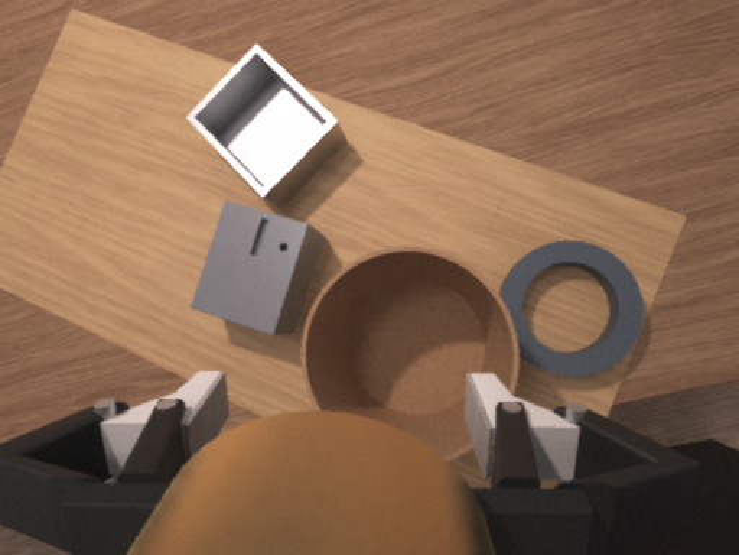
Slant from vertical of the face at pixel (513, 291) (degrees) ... 89°
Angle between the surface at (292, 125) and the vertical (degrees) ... 90°
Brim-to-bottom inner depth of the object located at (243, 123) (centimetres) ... 4 centimeters
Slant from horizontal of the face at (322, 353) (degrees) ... 86°
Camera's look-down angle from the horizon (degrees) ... 79°
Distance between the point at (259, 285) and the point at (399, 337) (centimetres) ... 13 centimeters
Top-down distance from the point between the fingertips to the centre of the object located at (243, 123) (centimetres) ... 24 centimeters
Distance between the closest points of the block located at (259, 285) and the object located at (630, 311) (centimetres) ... 17 centimeters
